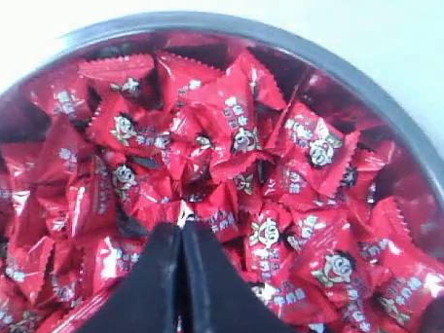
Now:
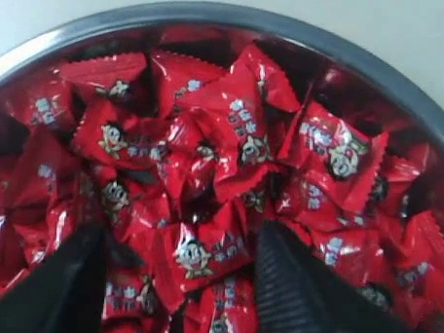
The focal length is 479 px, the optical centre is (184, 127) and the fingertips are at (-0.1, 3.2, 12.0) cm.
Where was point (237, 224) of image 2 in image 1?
[228, 203]
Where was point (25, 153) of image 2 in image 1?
[48, 138]
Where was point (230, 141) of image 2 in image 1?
[224, 132]
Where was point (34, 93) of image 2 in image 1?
[56, 87]
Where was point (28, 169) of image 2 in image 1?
[51, 152]
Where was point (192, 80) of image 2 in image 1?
[193, 80]
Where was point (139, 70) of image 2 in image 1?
[148, 70]
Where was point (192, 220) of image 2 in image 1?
[191, 198]
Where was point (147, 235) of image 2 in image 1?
[153, 209]
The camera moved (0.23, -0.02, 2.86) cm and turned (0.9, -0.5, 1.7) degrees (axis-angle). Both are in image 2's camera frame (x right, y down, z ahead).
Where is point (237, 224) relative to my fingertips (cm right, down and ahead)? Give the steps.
In image 1: (228, 203)
Lens distortion: small
With the camera's turn undone = (228, 203) rotated by (-0.9, 0.5, -1.7) degrees = (235, 209)
Shift in y = 209 − 224 = -15 px
Pixels from centre = 209 − 127 = 82 px
Depth = (focal length × move down − pixels from centre × move ahead) ÷ shift = (479 × (-0.02) − 82 × 2.86) ÷ (-15) = (-9.58 − 234.52) ÷ (-15) = -244.1 ÷ (-15) = 16.3 cm
Right of the camera = (x − centre x) × depth ÷ focal length = (237 − 184) × 16.3 ÷ 479 = 1.8 cm
Down from the camera = (y − centre y) × depth ÷ focal length = (224 − 127) × 16.3 ÷ 479 = 3.3 cm
Offset = (right, down, depth) − fingertips = (1.8, 3.3, 16.3) − (-0.1, 3.2, 12.0) = (1.9, 0.1, 4.3) cm
Between the fingers? no
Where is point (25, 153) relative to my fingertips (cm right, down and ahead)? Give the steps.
In image 1: (48, 138)
Lens distortion: small
With the camera's turn undone = (48, 138) rotated by (-0.9, 0.5, -1.7) degrees = (53, 149)
Shift in x = 53 − 25 = 28 px
Pixels from centre = 53 − 184 = -131 px
Depth = (focal length × move right − pixels from centre × move ahead) ÷ shift = (479 × 0.23 − (-131) × 2.86) ÷ 28 = (110.17 − (-374.66)) ÷ 28 = 484.83 ÷ 28 = 17.3 cm
Right of the camera = (x − centre x) × depth ÷ focal length = (25 − 184) × 17.3 ÷ 479 = -5.7 cm
Down from the camera = (y − centre y) × depth ÷ focal length = (153 − 127) × 17.3 ÷ 479 = 0.9 cm
Offset = (right, down, depth) − fingertips = (-5.7, 0.9, 17.3) − (-0.1, 3.2, 12.0) = (-5.6, -2.3, 5.3) cm
Between the fingers? no
